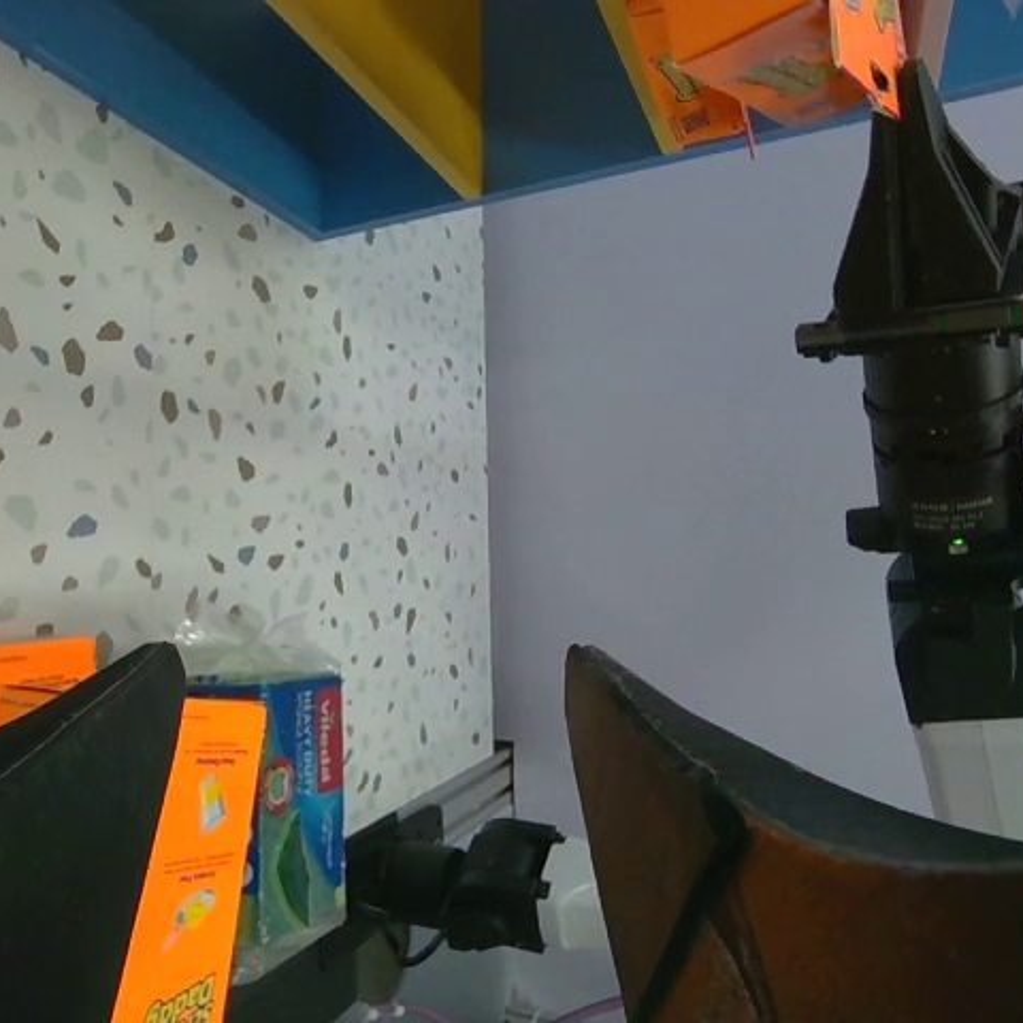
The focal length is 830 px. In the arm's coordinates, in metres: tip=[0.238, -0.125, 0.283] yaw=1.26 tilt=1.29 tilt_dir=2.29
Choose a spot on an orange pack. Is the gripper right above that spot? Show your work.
Orange pack: pixel (177, 968)
Spot straight below the gripper: left of the picture
Offset right in the picture ≈ 0.118 m
Offset up in the picture ≈ -0.123 m
Picture right, in the arm's axes = (cos(yaw), sin(yaw)) = (cos(1.26), sin(1.26)) = (0.306, 0.952)
Picture up, in the arm's axes = (-sin(yaw), cos(yaw)) = (-0.952, 0.306)
Move = offset right · picture right + offset up · picture up = 0.118 · (0.306, 0.952) + (-0.123) · (-0.952, 0.306) = (0.153, 0.075) m
Target = tip + move = (0.238, -0.125) + (0.153, 0.075) = (0.391, -0.050) m
Length of the move = √(0.153² + 0.075²) = 0.170 m
Lined up (within 0.02 m)? 0.170 ≥ 0.02, so no
